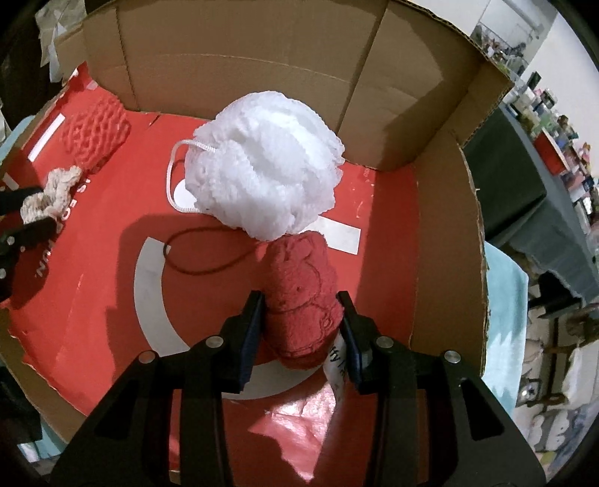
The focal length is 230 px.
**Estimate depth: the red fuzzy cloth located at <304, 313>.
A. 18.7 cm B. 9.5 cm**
B

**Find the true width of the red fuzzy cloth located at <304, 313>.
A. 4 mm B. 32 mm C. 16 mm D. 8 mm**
B

